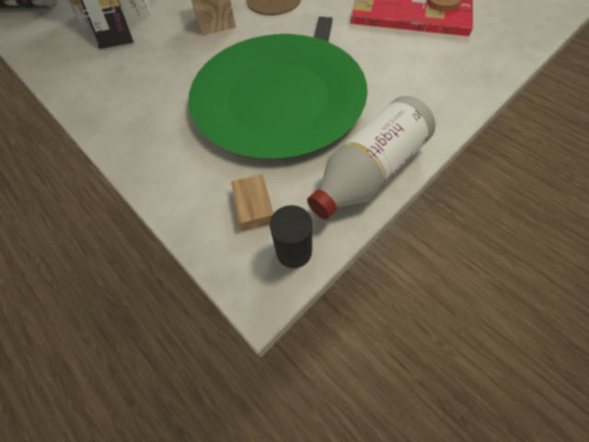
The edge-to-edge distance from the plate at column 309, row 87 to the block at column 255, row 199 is 0.9 inches.
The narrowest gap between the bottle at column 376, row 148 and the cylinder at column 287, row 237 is 0.9 inches.
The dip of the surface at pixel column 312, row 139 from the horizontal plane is 14 deg.
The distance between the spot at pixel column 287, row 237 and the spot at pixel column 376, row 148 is 5.2 inches.
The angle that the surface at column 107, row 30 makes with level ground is 58 deg.
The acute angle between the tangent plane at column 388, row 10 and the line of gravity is 90 deg.
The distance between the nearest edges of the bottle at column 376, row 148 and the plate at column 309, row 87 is 0.9 inches.
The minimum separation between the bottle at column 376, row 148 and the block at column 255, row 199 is 1.5 inches.
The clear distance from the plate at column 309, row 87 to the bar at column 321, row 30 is 0.4 inches.
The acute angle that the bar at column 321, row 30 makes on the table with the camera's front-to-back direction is 15 deg.
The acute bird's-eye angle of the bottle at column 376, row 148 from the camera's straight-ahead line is 49 deg.
